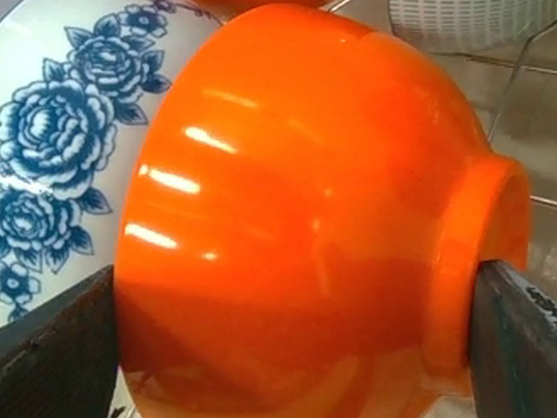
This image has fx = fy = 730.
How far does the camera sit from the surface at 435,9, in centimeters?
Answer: 18.4
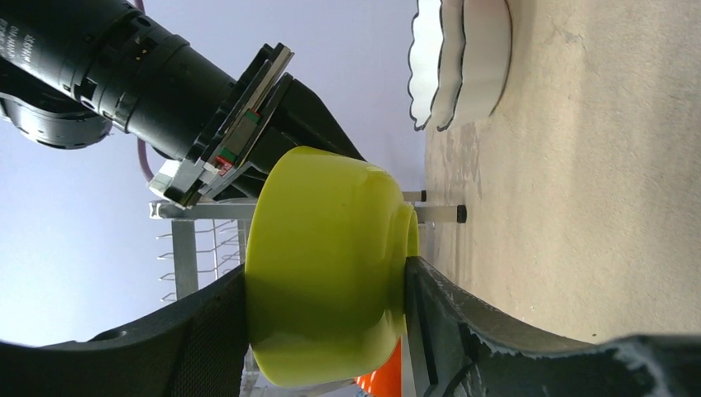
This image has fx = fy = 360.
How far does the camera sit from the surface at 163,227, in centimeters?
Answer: 75.2
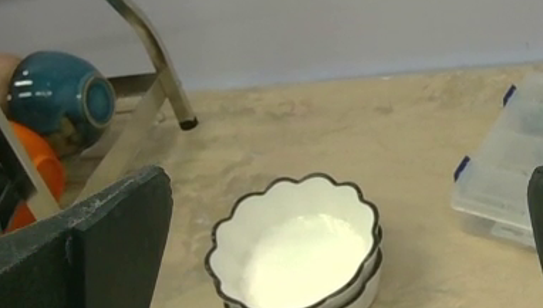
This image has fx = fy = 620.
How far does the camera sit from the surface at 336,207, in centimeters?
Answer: 53.7
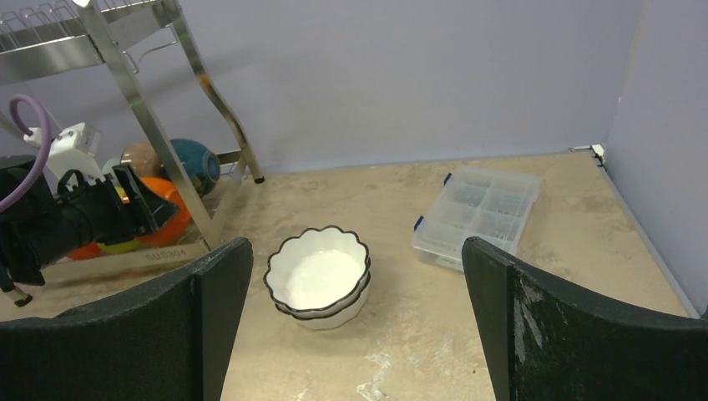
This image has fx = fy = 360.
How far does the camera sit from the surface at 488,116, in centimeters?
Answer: 68.8
